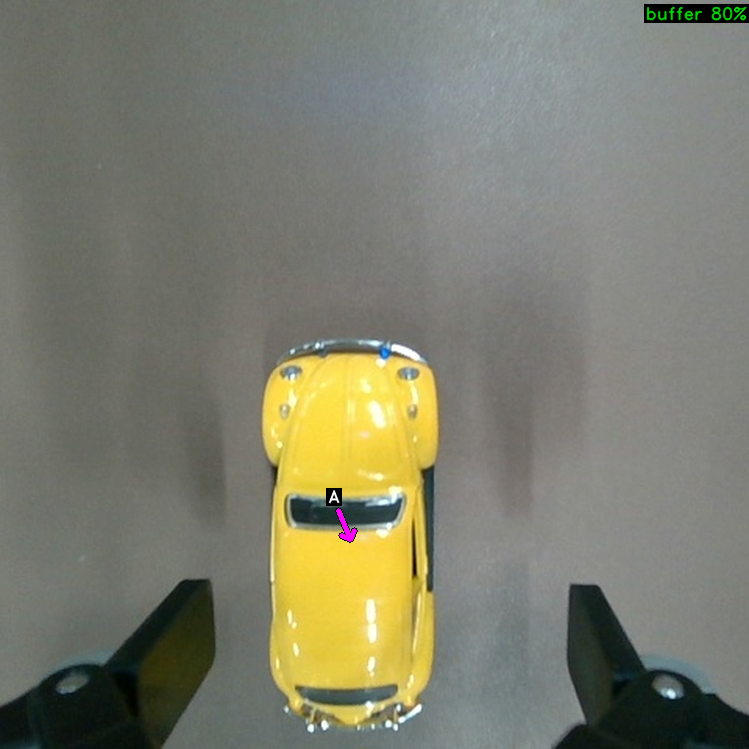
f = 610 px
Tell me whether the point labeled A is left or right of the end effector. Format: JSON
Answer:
{"estimate": "left"}
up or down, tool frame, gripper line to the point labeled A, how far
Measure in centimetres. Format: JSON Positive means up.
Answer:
{"up_cm": 2.2}
